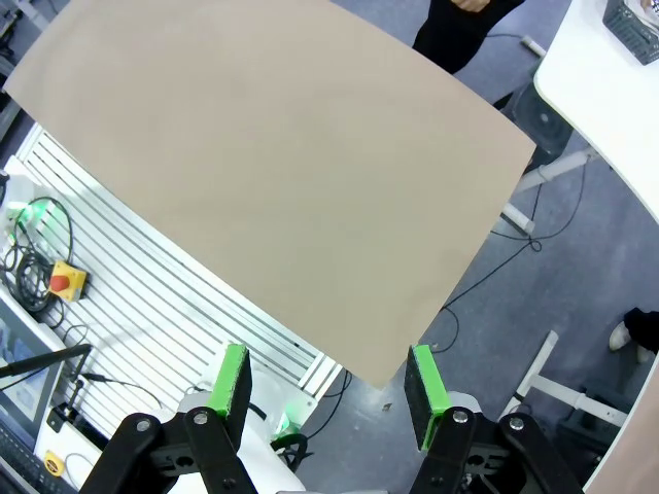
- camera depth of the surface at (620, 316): 159.2 centimeters.
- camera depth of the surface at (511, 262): 158.5 centimeters.
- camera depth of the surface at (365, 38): 68.0 centimeters.
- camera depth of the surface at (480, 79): 162.0 centimeters.
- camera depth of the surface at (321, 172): 65.9 centimeters.
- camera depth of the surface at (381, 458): 151.3 centimeters.
